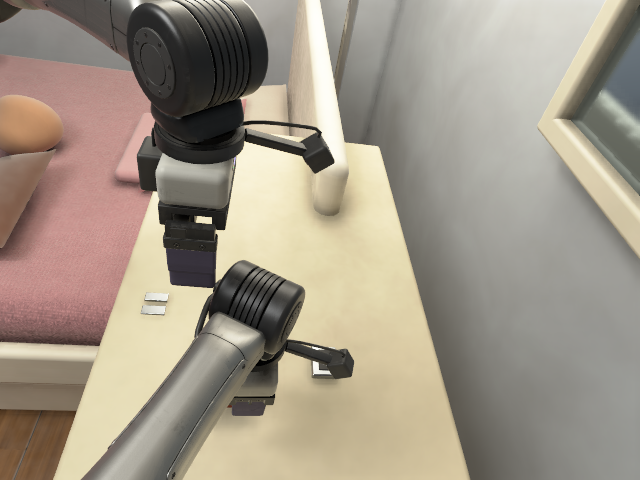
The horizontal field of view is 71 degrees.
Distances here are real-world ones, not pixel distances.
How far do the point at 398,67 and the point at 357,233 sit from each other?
159.9cm

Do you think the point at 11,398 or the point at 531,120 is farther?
the point at 11,398

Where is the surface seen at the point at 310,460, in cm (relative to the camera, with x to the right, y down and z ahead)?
(-1.2, 28.9, 59.2)

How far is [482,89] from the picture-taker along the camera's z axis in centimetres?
137.3

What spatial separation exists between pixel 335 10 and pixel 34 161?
1.614m

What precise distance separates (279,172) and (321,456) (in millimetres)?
638

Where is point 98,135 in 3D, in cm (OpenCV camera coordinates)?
(-87.9, -41.5, 179.2)

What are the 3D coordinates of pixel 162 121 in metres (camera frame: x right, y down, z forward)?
(-0.115, -0.087, 0.331)

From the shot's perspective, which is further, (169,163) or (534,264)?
(534,264)

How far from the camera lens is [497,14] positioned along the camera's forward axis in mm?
1320

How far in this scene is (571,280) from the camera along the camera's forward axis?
0.929 m

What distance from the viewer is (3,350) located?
1208 mm

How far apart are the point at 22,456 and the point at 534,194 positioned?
166.9 centimetres

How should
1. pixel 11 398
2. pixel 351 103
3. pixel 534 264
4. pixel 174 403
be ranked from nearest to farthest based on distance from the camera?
pixel 174 403, pixel 534 264, pixel 11 398, pixel 351 103

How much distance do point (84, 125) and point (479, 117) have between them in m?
1.509

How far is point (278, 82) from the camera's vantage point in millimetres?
2562

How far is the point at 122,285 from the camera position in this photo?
0.746 metres

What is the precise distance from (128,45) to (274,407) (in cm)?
49.8

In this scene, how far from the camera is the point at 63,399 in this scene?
4.631 feet

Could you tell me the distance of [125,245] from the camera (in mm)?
1399

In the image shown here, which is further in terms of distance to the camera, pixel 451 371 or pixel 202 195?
pixel 451 371

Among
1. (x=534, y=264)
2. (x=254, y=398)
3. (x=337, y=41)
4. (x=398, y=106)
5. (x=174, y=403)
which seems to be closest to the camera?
(x=174, y=403)

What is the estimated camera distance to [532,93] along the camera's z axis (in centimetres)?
111.6
